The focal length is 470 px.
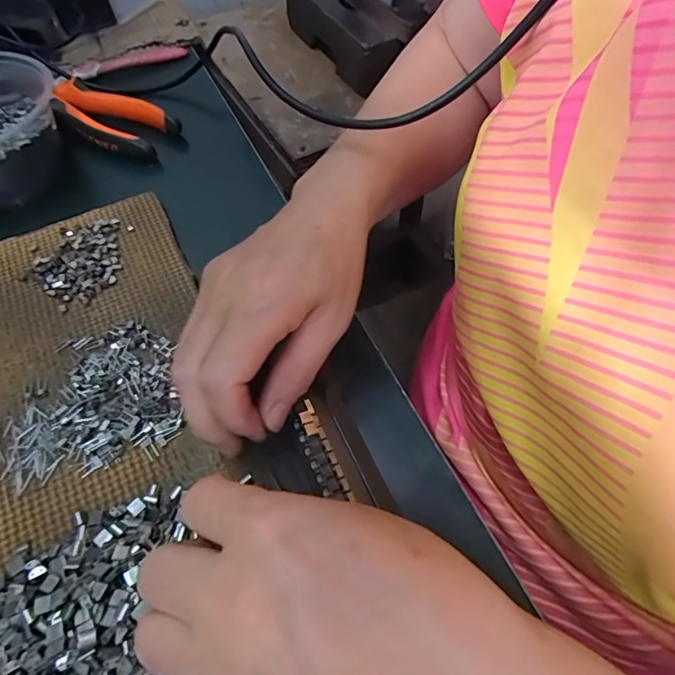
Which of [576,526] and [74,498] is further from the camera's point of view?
[74,498]

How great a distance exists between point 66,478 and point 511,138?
0.272m

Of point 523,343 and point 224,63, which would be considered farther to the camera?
point 224,63

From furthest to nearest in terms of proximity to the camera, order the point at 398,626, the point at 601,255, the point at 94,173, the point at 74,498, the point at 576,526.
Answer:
the point at 94,173 → the point at 74,498 → the point at 576,526 → the point at 601,255 → the point at 398,626

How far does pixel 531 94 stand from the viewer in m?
0.185

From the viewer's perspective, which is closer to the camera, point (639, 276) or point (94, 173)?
point (639, 276)

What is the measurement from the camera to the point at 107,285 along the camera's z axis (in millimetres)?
310

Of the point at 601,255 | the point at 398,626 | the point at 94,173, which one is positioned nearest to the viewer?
the point at 398,626

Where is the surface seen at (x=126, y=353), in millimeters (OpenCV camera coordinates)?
(-124, 8, 284)

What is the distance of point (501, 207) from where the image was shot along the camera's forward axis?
19.7cm

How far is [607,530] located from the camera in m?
0.174

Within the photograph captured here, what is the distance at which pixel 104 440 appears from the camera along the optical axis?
25.4cm

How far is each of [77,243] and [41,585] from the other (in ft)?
0.691

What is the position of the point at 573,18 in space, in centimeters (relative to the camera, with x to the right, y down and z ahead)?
(9.1, -12.3, 16.6)

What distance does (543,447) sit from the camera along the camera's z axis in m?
0.201

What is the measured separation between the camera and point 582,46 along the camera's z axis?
16.5 cm

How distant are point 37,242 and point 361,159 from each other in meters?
0.236

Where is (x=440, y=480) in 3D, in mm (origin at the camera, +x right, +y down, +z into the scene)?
(54, 73, 245)

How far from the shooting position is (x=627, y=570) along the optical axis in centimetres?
17.6

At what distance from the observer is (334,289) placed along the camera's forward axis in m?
0.222

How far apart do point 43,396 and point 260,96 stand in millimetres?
348

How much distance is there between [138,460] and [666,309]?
248mm

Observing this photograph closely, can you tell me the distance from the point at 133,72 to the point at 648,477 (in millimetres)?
523
